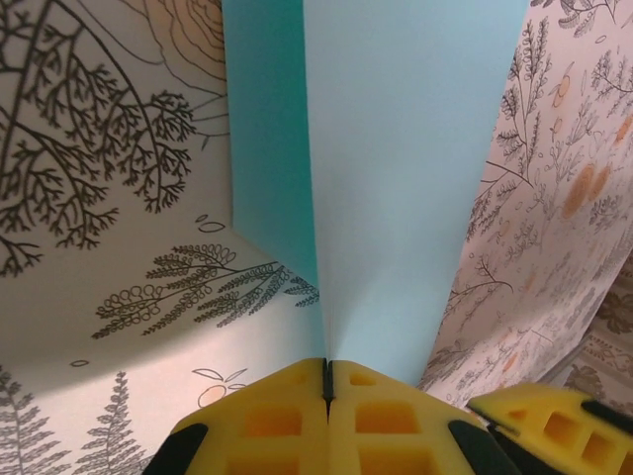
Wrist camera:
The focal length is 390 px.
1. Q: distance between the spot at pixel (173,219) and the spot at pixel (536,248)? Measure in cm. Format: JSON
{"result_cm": 23.8}
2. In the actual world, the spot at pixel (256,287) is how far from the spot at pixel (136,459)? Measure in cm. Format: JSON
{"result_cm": 5.6}
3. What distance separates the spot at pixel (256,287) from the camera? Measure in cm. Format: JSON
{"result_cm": 10.4}
